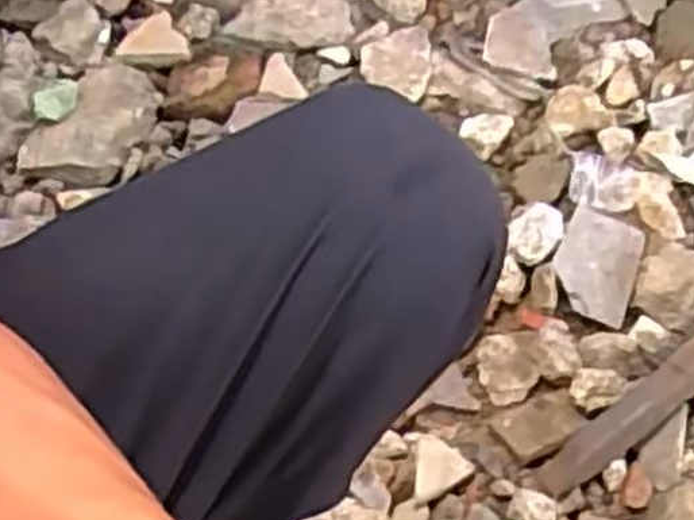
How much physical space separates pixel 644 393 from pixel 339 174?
44.5 centimetres

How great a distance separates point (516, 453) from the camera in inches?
29.23

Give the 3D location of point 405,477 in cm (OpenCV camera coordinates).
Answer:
(4.3, 15.9, 73.4)

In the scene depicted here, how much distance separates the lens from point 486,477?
0.74 m

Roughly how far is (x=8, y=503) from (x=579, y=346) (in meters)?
0.56

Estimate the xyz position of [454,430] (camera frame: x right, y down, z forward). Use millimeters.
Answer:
(82, 129, 765)

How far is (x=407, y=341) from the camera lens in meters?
0.38

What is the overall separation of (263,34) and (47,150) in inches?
8.53

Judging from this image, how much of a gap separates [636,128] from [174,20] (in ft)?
1.39

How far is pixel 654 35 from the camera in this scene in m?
0.94

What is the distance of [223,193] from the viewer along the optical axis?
389 millimetres

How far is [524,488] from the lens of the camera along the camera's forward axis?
72.5cm

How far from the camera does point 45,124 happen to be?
35.27 inches

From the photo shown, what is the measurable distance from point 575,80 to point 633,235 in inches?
6.37

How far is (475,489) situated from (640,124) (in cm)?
36.5

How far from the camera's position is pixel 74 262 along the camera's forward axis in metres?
0.39

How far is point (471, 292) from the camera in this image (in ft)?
1.26

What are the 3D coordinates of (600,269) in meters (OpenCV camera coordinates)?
(0.203, 0.009, 0.817)
